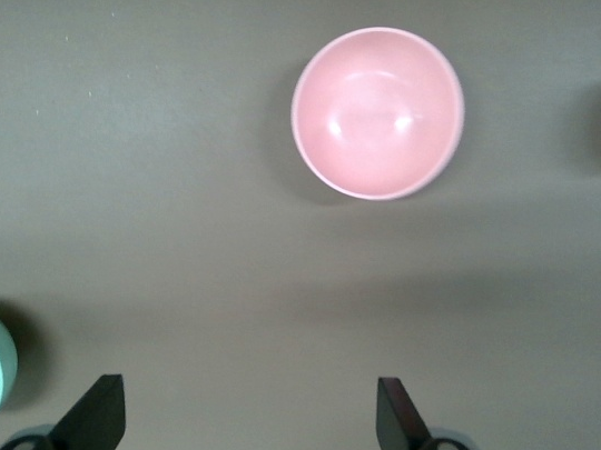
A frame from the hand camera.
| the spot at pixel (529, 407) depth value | 449 millimeters |
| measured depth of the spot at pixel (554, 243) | 421 millimeters |
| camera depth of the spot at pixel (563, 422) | 451 millimeters |
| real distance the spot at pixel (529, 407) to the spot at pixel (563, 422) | 40 millimeters |
